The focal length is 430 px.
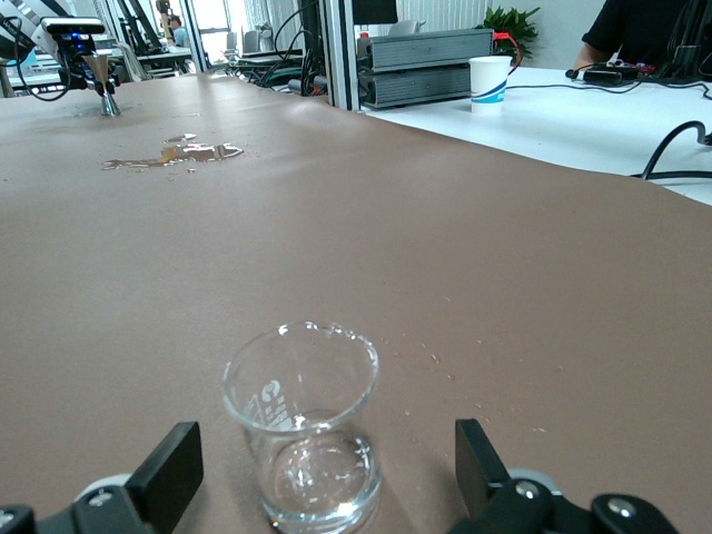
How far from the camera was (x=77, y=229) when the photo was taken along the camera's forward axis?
0.394m

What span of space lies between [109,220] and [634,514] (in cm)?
44.5

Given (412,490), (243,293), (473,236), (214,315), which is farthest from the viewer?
(473,236)

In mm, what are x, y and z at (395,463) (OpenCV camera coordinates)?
(14, 76, 167)

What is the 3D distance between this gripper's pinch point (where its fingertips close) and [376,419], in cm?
2.9

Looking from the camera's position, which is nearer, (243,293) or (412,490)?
(412,490)

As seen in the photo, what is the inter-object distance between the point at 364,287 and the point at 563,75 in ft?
3.466

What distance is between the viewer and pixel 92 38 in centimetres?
96.9

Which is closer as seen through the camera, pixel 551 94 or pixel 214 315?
pixel 214 315

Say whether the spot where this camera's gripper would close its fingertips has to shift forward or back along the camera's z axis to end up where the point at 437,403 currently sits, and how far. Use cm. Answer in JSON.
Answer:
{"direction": "forward", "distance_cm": 2.8}

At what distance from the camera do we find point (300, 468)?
0.551 feet

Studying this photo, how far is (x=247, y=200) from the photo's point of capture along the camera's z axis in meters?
0.426

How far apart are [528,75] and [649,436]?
111.9 cm

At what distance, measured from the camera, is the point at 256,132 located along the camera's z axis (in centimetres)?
68.4

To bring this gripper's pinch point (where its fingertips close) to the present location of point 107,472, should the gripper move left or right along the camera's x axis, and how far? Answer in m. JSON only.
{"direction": "left", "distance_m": 0.091}

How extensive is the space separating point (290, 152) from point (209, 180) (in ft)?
0.397

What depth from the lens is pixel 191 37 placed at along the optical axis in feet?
5.215

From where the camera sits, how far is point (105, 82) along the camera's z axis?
93.4cm

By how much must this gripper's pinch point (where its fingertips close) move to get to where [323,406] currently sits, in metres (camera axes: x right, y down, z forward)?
(-0.005, 0.003, 0.031)

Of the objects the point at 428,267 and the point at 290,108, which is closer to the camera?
the point at 428,267

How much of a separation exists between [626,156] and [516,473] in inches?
18.38

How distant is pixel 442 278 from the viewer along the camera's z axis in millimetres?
280

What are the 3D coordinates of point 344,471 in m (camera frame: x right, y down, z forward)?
(-0.006, 0.078, 0.166)

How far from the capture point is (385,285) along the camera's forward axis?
0.278 metres

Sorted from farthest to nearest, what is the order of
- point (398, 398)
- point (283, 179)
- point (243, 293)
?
point (283, 179), point (243, 293), point (398, 398)

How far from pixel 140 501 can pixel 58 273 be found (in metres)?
0.278

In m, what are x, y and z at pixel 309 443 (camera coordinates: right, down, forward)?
(-0.020, 0.072, 0.178)
